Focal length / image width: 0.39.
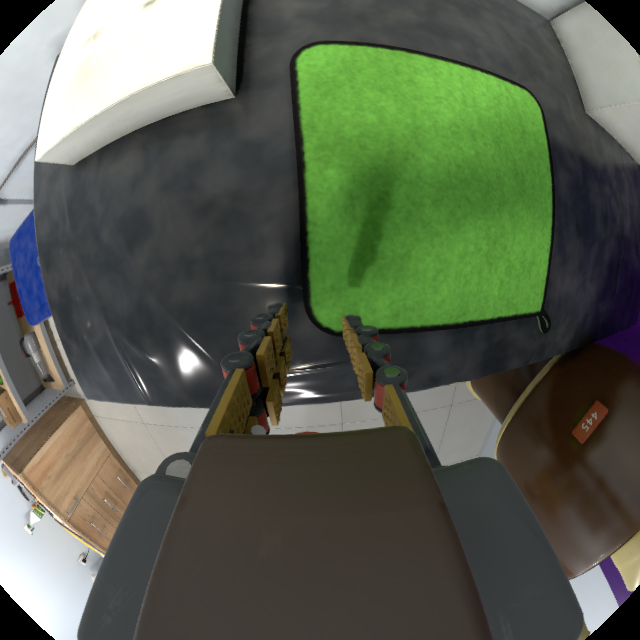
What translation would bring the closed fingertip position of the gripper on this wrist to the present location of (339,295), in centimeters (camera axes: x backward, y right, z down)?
(-4.9, 1.9, -3.5)

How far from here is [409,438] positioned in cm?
2.9

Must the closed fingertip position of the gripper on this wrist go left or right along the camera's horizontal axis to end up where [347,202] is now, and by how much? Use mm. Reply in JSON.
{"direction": "right", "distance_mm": 25}

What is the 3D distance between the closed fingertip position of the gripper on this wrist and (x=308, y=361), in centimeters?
8.1

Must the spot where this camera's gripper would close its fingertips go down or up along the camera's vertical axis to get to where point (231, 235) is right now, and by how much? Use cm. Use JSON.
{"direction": "up", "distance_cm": 8.7}

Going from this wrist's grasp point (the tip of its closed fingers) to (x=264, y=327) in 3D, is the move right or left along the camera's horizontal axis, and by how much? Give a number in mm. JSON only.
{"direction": "left", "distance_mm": 28}

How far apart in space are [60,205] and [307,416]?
46.84 inches

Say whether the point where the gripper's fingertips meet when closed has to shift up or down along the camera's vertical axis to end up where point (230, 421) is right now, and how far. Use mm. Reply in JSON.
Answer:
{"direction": "down", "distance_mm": 20}

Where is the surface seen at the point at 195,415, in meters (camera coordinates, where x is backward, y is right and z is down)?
(-1.150, -0.661, 0.507)

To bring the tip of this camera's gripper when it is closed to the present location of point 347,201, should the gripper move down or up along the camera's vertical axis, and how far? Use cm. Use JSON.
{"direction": "up", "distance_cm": 11.1}

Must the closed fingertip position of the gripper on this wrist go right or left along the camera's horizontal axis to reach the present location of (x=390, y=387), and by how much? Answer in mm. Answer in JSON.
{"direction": "right", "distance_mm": 32}

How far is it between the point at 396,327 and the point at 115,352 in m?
0.328

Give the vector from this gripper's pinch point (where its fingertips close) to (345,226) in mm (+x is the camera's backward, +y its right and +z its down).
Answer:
(-28, 23, -91)

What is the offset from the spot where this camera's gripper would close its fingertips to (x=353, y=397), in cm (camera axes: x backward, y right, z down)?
(-9.2, 3.9, 7.0)

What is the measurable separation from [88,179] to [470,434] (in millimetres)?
1877

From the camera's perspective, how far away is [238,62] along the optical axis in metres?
0.136

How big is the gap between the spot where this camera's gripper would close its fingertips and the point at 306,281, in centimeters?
6.4

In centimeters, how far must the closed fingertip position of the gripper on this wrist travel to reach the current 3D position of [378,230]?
10.7

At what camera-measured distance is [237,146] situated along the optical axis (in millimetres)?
171

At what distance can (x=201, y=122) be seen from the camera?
159 millimetres
